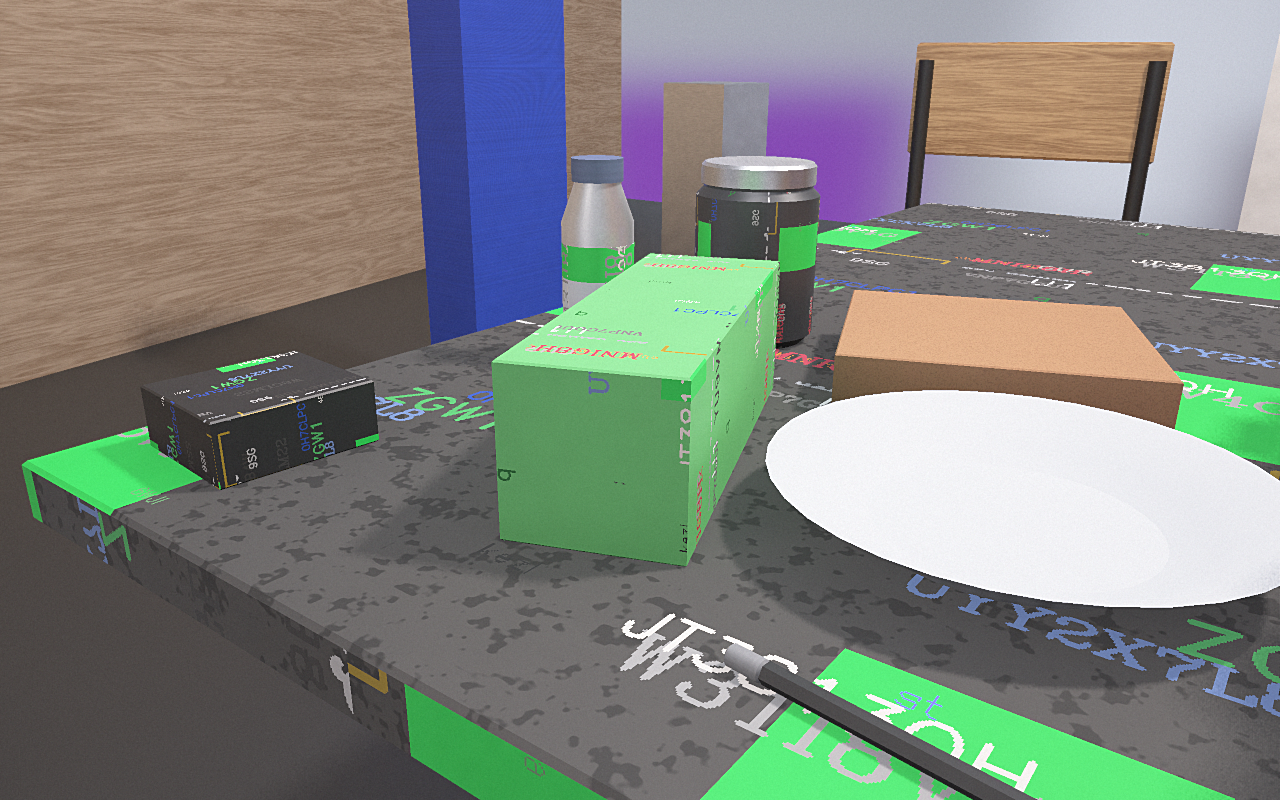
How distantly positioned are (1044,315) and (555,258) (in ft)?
4.964

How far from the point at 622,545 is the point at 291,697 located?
110.8cm

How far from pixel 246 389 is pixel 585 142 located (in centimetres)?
471.9

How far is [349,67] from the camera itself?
133.98 inches

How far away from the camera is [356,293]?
351.9 centimetres

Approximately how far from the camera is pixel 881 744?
0.248m

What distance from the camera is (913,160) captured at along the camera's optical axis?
1.806 m

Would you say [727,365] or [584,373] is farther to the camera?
[727,365]

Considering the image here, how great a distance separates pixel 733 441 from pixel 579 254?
18.1cm

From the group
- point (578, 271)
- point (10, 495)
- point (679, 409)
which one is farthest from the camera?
point (10, 495)

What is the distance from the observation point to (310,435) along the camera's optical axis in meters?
0.425

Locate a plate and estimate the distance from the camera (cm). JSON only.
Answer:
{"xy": [1034, 499], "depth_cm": 38.7}

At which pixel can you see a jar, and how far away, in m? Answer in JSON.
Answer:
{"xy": [764, 226], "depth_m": 0.568}

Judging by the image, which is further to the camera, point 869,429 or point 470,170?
point 470,170

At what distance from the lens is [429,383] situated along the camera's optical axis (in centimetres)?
53.4

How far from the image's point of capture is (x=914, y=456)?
16.61 inches

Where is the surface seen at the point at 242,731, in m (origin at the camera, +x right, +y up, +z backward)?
(-0.510, -0.426, -1.222)

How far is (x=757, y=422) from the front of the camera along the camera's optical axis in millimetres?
480

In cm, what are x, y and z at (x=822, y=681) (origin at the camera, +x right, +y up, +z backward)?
(5.3, -8.3, -27.9)
